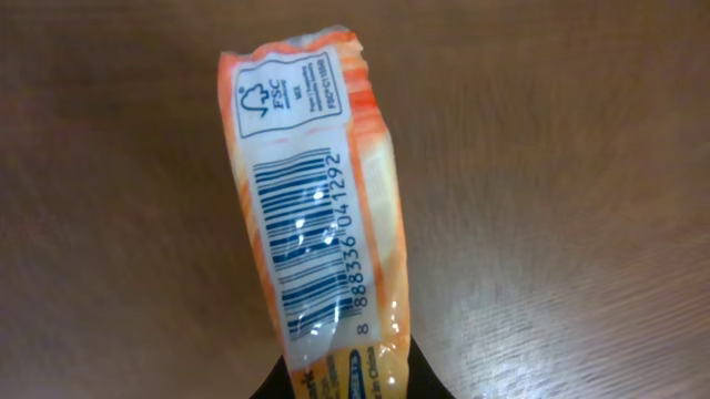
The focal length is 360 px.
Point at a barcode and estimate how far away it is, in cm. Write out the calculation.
Pixel: (304, 232)
Endpoints: (290, 157), (323, 325)
Apparent size = sqrt((323 - 290)^2 + (325 - 157)^2) = 171 px
Physical size ≈ 2.8 cm
Distance from the camera = focal length * physical size / apparent size = 360 * 2.8 / 171 = 5.9 cm
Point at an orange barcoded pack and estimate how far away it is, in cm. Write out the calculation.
Pixel: (308, 143)
Endpoints: (251, 240), (398, 205)
Apparent size = sqrt((398 - 251)^2 + (240 - 205)^2) = 151 px
Physical size ≈ 2.5 cm
Distance from the camera = focal length * physical size / apparent size = 360 * 2.5 / 151 = 6.0 cm
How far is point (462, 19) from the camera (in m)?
0.137
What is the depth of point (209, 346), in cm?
10.9
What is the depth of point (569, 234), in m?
0.147
